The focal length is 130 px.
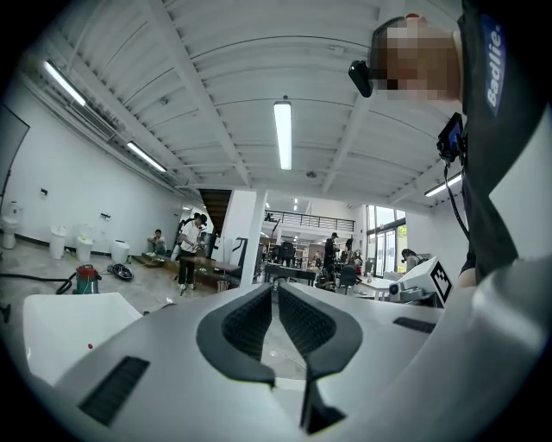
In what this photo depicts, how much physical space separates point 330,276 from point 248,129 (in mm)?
3310

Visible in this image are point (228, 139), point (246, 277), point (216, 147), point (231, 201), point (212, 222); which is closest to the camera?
point (228, 139)

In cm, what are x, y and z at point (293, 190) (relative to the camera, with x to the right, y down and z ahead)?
(46.4, -76.8, 330.5)

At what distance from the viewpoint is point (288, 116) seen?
1.255 meters

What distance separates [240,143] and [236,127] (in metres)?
0.393

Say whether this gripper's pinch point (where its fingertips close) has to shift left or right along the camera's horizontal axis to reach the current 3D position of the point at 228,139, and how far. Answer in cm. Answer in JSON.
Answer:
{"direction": "left", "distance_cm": 84.3}

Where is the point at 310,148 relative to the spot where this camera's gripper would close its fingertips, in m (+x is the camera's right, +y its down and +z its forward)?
(0.591, -1.310, 1.961)

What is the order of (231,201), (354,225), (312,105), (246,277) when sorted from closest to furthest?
(312,105)
(246,277)
(231,201)
(354,225)

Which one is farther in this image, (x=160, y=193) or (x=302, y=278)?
(x=160, y=193)

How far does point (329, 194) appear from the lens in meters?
3.188

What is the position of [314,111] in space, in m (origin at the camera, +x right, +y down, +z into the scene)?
(0.509, -1.426, 1.391)

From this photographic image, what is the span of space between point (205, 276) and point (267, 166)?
307.4 cm

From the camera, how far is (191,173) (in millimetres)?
3301

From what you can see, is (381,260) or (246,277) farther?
(381,260)

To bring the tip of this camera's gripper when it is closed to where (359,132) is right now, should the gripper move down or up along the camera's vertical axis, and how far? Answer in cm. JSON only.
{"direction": "up", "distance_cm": 133.7}

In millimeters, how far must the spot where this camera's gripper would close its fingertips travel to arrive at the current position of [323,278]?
3112

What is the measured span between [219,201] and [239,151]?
2.407 m

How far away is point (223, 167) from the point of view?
9.966 ft

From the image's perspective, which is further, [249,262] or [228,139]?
[249,262]

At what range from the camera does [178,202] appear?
14.885ft

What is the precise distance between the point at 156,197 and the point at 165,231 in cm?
135.7

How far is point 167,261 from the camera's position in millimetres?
3123

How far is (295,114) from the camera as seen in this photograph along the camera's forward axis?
58.32 inches

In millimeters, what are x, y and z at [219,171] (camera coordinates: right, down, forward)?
(-1515, -1315, 3248)

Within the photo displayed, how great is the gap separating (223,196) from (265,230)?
6.073 feet

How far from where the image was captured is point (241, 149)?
2.364m

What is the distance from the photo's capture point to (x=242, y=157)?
8.527ft
